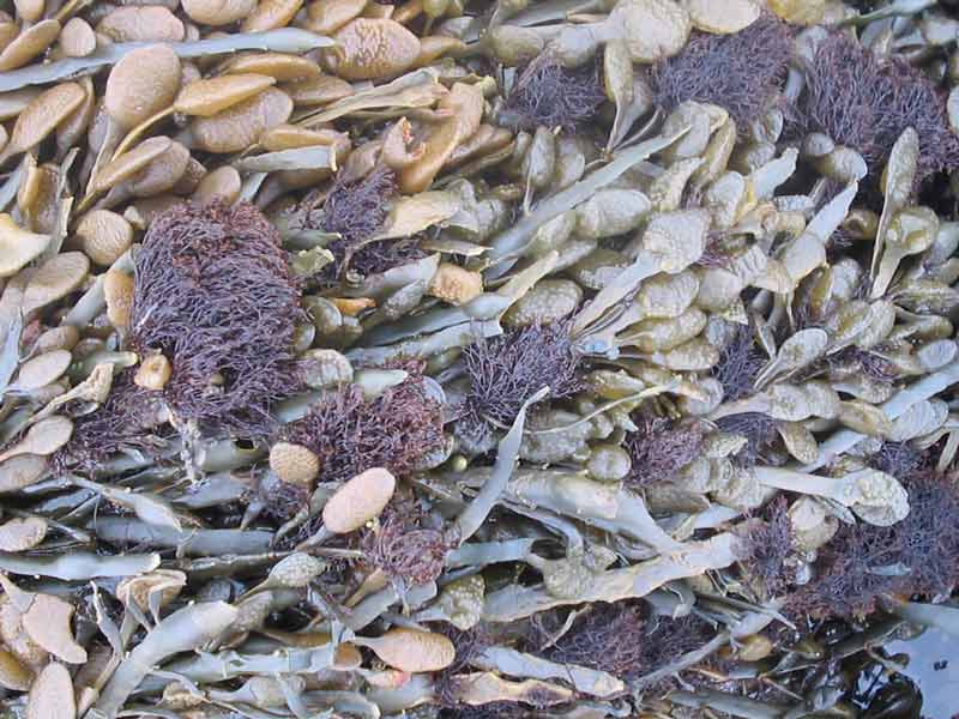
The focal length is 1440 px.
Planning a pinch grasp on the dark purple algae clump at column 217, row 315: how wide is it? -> The physical width of the dark purple algae clump at column 217, row 315 comes out to 39 millimeters.
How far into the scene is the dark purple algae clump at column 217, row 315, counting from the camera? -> Relative to the camera, the dark purple algae clump at column 217, row 315 sits at a depth of 330 millimeters.
